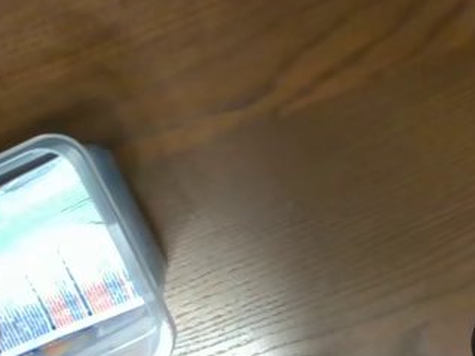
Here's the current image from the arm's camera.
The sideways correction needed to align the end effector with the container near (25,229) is 120 millimetres to the left.
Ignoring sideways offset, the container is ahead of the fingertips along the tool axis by 158 millimetres.
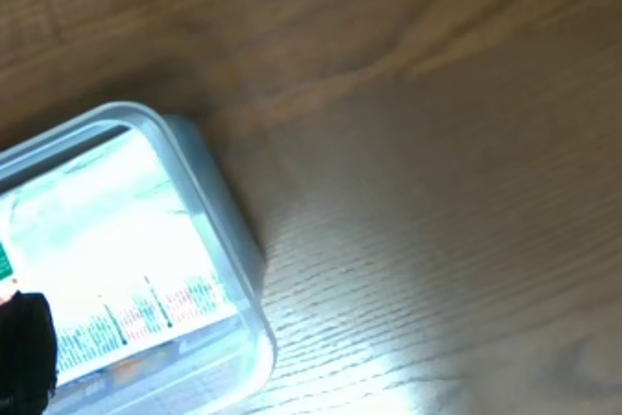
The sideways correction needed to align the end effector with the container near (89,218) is 120 millimetres to the left.
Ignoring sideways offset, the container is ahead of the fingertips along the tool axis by 158 millimetres.
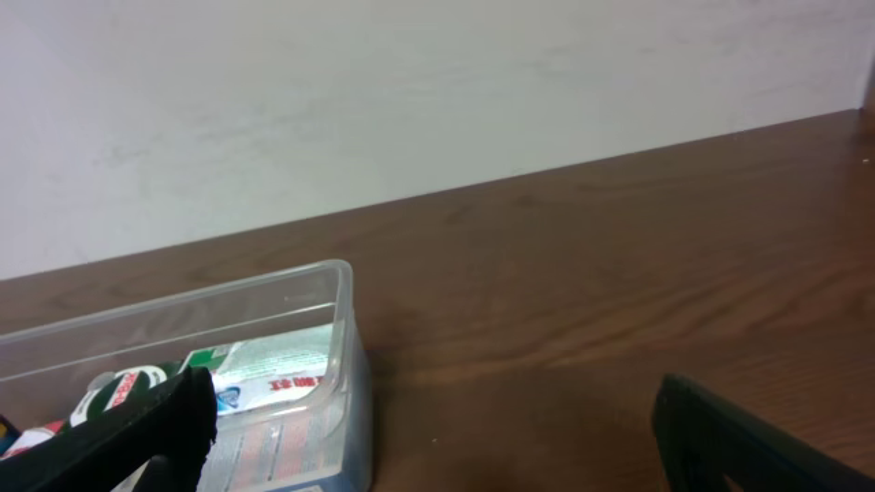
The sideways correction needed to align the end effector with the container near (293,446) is 78 millimetres to the left.
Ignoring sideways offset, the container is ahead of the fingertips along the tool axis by 102 millimetres.
